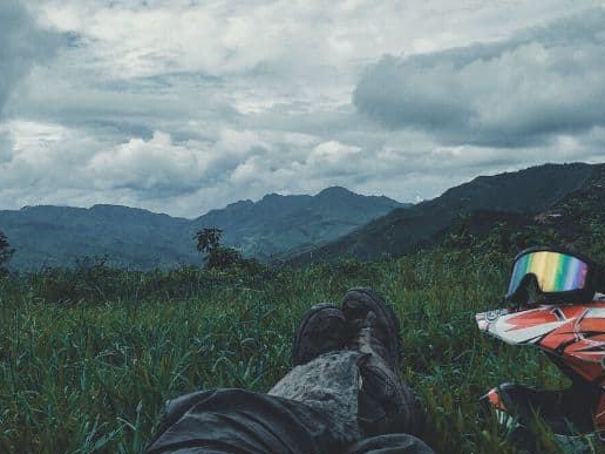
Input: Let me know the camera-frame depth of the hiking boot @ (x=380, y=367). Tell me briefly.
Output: Depth: 1.4 m.
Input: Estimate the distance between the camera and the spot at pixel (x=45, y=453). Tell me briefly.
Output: That's 1.4 m.
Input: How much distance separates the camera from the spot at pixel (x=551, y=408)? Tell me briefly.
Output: About 1.4 m from the camera.
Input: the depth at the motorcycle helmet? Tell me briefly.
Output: About 1.3 m from the camera.
